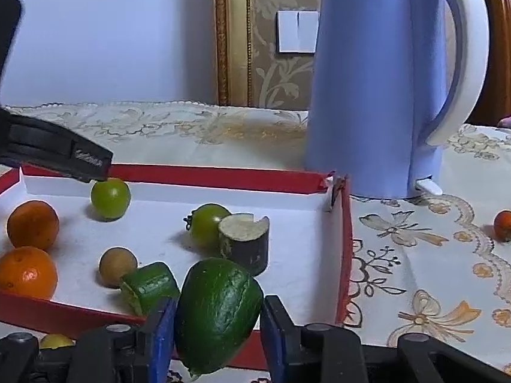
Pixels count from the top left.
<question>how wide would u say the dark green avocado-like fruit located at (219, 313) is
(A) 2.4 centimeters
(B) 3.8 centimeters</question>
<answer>A</answer>
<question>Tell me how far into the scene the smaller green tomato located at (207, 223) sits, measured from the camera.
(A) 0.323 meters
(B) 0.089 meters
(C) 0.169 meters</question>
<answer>A</answer>
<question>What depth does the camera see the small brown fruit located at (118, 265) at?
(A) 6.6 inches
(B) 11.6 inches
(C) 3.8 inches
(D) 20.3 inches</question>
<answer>B</answer>
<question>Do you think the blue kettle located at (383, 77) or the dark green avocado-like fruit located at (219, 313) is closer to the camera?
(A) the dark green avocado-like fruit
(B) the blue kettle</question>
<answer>A</answer>
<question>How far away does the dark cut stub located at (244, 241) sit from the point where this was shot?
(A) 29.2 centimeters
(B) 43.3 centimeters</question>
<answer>A</answer>
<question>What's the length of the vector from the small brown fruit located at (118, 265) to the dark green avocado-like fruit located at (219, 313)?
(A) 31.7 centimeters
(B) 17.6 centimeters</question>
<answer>B</answer>
